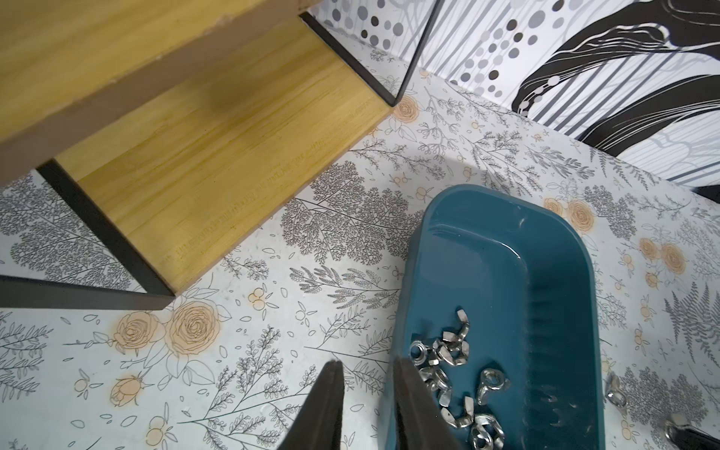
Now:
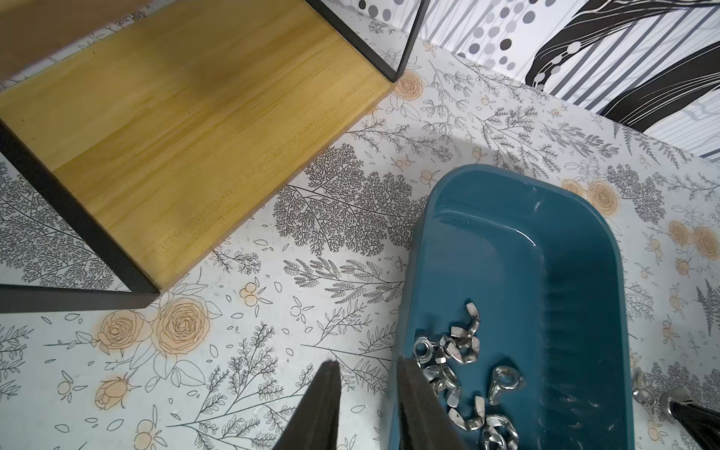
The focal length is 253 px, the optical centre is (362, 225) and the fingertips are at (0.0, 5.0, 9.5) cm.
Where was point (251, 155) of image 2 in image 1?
[262, 170]
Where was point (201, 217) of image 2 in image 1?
[214, 226]
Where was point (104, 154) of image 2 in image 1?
[126, 166]
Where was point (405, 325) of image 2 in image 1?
[401, 330]
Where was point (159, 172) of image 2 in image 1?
[176, 184]
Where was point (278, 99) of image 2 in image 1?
[287, 119]
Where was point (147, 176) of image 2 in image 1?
[166, 187]
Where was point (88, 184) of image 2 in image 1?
[110, 193]
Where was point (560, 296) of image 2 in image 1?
[541, 305]
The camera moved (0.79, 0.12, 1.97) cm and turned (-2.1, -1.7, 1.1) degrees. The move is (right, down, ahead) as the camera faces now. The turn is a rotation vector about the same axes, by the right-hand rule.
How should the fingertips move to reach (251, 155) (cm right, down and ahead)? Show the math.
Same point in image 1: (262, 170)
Lens distortion: small
Corrected for the turn = (262, 170) rotated by (2.1, 1.7, -1.1) degrees = (269, 163)
Shift in x = 269 - 251 = 18 px
Pixels from centre = 269 - 362 = -93 px
Depth = (focal length · move right - pixels from centre · move ahead) / shift = (253 · 0.79 - (-93) · 1.97) / 18 = (199.87 - (-183.21)) / 18 = 383.08 / 18 = 21.3 cm
Right of the camera ≈ -9.3 cm
Down from the camera ≈ -5.5 cm
Offset = (right, down, depth) - fingertips = (-9.3, -5.5, 21.3) - (0.0, 5.0, 9.5) = (-9.3, -10.5, 11.8) cm
Would the fingertips close on that exact spot? no
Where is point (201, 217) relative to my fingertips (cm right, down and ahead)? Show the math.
Same point in image 1: (214, 226)
Lens distortion: small
Corrected for the turn = (214, 226) rotated by (2.1, 1.7, -1.1) degrees = (224, 220)
Shift in x = 224 - 201 = 23 px
Pixels from centre = 224 - 362 = -138 px
Depth = (focal length · move right - pixels from centre · move ahead) / shift = (253 · 0.79 - (-138) · 1.97) / 23 = (199.87 - (-271.86)) / 23 = 471.73 / 23 = 20.5 cm
Right of the camera = (x - centre x) · depth / focal length = (201 - 362) · 20.5 / 253 = -13.0 cm
Down from the camera = (y - centre y) · depth / focal length = (217 - 225) · 20.5 / 253 = -0.6 cm
Offset = (right, down, depth) - fingertips = (-13.0, -0.6, 20.5) - (0.0, 5.0, 9.5) = (-13.0, -5.6, 11.0) cm
Would the fingertips close on that exact spot? no
